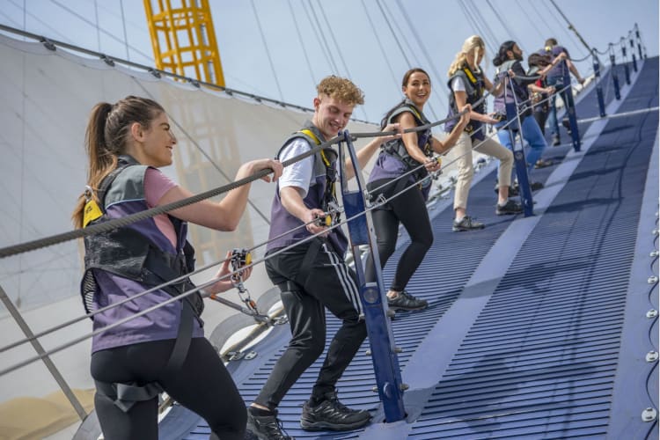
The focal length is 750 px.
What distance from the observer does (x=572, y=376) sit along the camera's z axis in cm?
315

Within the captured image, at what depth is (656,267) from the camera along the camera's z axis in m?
4.20

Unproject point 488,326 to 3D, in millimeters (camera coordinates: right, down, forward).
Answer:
(861, 579, 4055)

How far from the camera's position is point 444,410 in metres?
3.11

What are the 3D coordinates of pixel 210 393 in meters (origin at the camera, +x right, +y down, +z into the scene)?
(-0.32, 0.47, 2.01)

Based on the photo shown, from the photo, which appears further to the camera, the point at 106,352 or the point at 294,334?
the point at 294,334

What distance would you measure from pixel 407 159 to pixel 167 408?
1975 mm

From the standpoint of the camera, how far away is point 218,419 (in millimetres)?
2070

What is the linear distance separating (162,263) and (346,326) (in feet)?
3.97

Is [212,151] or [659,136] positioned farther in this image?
[659,136]

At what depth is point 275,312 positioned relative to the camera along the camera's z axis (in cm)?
508

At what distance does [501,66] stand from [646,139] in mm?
2882

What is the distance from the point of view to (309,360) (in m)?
2.96

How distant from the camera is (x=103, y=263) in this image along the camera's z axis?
6.38 feet

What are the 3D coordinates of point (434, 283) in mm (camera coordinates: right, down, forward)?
(718, 439, 5148)

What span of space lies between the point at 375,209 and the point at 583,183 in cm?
367

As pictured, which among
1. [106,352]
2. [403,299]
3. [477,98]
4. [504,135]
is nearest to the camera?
[106,352]

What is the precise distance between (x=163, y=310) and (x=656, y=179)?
18.2 feet

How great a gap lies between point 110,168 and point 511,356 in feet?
7.37

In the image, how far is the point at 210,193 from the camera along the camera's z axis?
6.60 feet

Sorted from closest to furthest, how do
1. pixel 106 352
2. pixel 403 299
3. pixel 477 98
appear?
pixel 106 352
pixel 403 299
pixel 477 98

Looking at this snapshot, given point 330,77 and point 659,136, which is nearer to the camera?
point 330,77

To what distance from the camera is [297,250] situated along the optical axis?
297 centimetres
